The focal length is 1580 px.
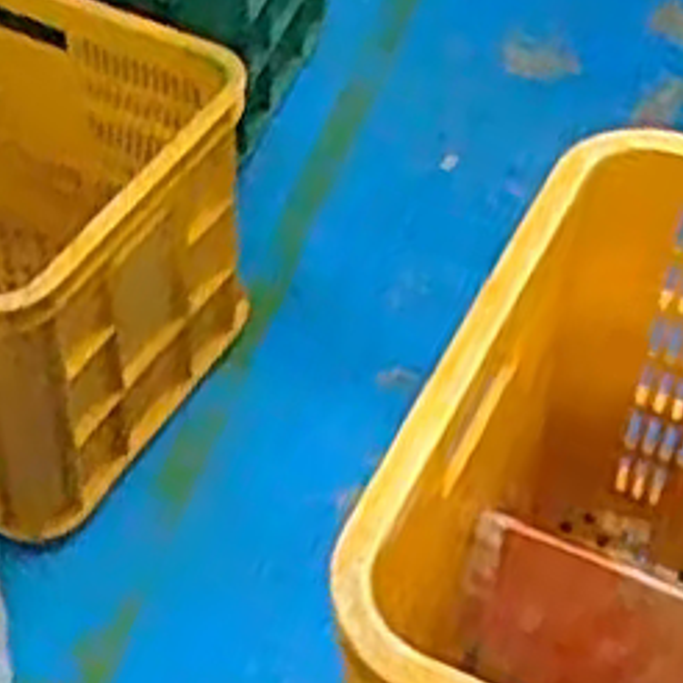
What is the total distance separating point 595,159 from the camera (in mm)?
861

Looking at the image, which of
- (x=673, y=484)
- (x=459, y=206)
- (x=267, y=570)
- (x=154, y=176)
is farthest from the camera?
(x=459, y=206)

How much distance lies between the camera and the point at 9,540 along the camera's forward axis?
136.3 centimetres

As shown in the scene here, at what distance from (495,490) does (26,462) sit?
43.0 centimetres

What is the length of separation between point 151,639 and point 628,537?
505mm

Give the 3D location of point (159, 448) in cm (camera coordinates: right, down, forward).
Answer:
(-17.0, 10.0, 148.0)

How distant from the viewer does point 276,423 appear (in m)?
1.55

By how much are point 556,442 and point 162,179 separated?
0.46m

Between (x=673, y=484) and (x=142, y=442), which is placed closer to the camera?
(x=673, y=484)

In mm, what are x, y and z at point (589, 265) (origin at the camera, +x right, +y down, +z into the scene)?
(143, -45, 934)

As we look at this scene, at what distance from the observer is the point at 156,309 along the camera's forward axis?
135.4 centimetres

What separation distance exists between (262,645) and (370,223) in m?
0.48

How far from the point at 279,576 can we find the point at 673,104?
0.80 meters

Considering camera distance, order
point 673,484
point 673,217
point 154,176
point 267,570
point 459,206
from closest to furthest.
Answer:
1. point 673,217
2. point 673,484
3. point 154,176
4. point 267,570
5. point 459,206

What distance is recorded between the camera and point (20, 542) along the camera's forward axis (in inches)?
53.90

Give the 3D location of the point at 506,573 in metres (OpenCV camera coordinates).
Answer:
(0.085, 0.120, 0.858)

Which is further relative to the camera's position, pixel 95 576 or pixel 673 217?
pixel 95 576

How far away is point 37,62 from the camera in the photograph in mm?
1452

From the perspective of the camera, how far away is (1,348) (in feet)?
3.85

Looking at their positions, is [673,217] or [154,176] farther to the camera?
[154,176]

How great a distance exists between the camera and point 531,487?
1.05 m

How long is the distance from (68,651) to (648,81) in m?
0.99

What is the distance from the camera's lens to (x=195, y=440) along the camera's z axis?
59.11 inches
